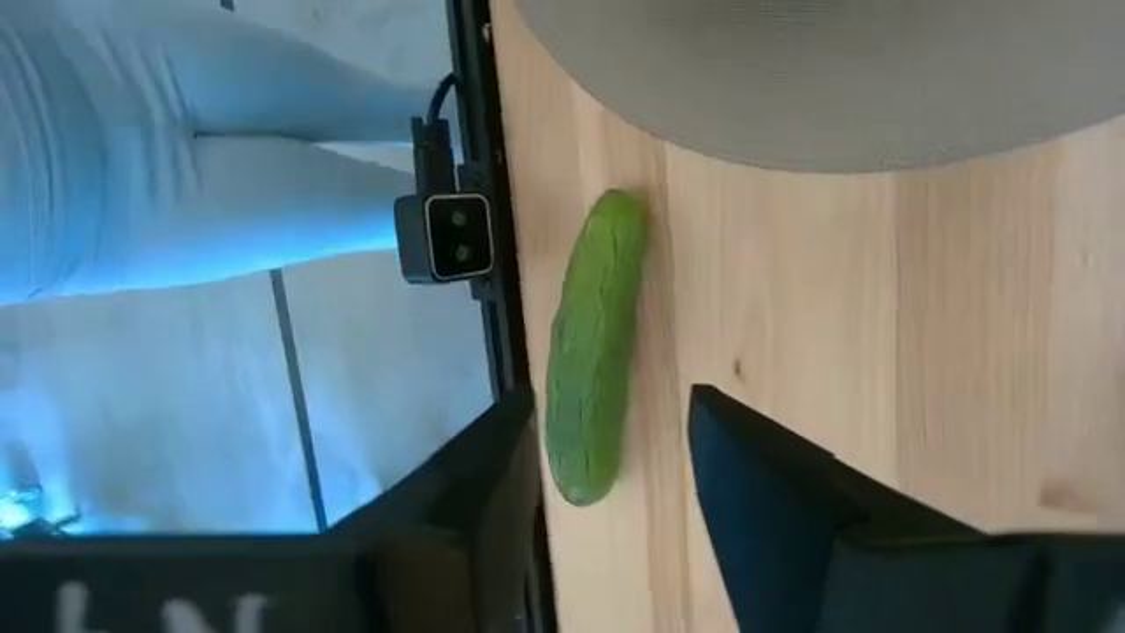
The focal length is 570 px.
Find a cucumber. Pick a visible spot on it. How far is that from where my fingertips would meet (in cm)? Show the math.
Where the fingertips would meet: at (618, 411), depth ≈ 10.9 cm
Cucumber: at (595, 317), depth ≈ 26.3 cm
Forward = object depth - fingertip depth = 26.3 - 10.9 = 15.4 cm
Right of the fingertips ≈ 0.4 cm
Down from the fingertips ≈ -1.8 cm
Straight-line distance = sqrt(forward^2 + right^2 + down^2) = sqrt(15.4^2 + 0.4^2 + (-1.8)^2) = 15.5 cm
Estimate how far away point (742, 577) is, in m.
0.082
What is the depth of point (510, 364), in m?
0.336
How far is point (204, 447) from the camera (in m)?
2.362
